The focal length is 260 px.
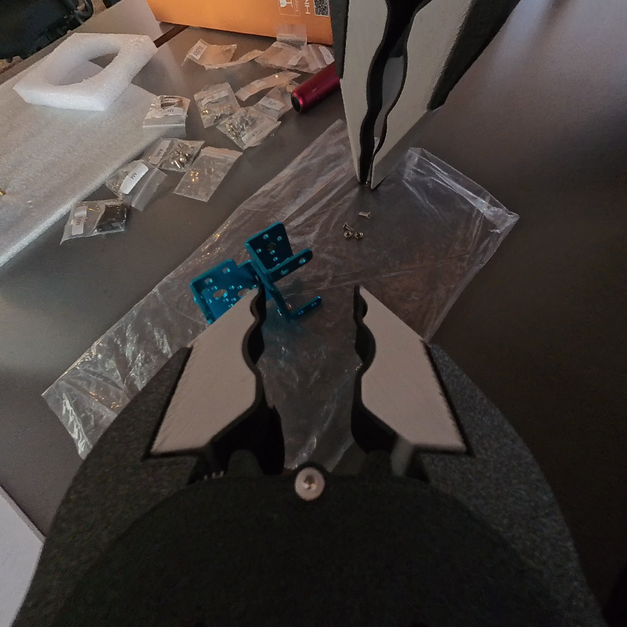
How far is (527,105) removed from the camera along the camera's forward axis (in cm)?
21.6

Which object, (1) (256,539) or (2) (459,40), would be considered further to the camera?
(2) (459,40)

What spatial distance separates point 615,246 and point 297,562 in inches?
9.49

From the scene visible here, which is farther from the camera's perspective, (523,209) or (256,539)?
(523,209)

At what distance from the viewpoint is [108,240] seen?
223 mm

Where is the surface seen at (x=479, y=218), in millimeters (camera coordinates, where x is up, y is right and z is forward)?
(66, 116, 184)

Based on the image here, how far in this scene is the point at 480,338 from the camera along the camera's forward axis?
0.155 meters

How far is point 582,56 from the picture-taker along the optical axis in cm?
22.8

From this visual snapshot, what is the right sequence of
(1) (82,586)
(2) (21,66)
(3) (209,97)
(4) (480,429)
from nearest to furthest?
(1) (82,586) → (4) (480,429) → (3) (209,97) → (2) (21,66)

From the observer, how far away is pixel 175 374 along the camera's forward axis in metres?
0.080

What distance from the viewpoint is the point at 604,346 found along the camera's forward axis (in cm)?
14.5

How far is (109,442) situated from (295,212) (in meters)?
0.185

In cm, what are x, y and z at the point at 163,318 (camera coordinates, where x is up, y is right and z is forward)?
(-0.3, -10.7, 18.8)

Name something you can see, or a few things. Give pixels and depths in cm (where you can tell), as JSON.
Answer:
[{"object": "orange box", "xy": [237, 13], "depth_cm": 29.8}, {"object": "pale foam sheet", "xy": [40, 152], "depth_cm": 27.3}, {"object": "red cylinder", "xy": [315, 89], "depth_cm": 23.7}, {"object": "blue metal bracket", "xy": [271, 258]}, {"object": "dark grey desk", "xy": [542, 136], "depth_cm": 20.3}]

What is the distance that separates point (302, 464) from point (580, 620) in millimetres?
118

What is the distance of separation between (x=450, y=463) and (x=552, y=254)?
0.583 ft

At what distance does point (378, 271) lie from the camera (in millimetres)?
179

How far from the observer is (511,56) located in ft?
0.788
